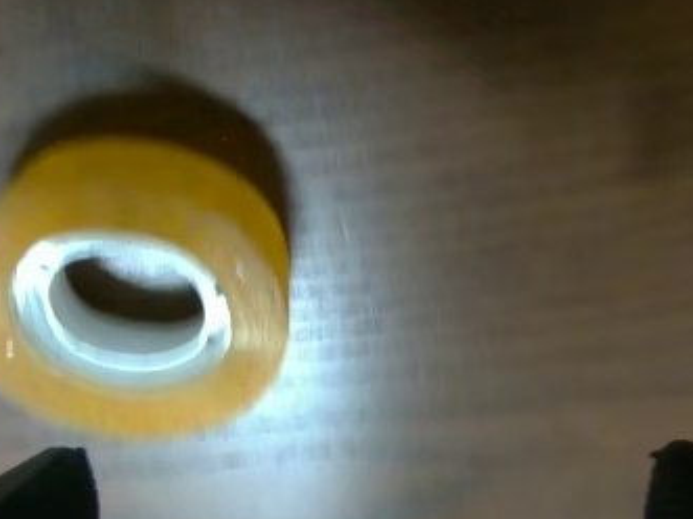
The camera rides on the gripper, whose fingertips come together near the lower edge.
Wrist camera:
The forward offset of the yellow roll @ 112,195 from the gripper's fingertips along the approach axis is 3.4 centimeters.
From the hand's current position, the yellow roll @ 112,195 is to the left.
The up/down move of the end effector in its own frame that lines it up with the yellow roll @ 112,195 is 3.2 centimeters up.
